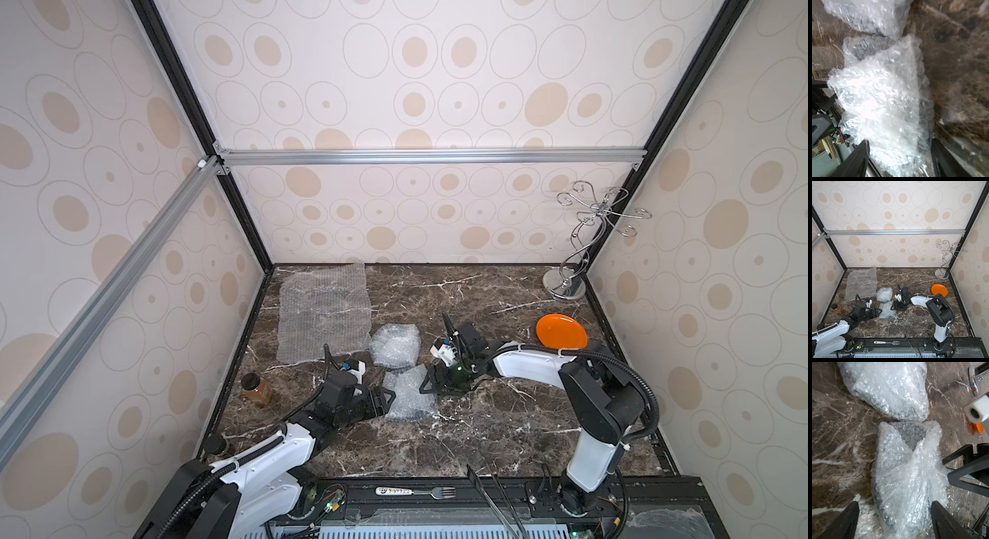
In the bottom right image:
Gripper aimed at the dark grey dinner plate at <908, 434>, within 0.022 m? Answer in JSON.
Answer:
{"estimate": false}
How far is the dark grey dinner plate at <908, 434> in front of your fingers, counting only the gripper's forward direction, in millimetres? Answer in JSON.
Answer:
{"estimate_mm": 63}
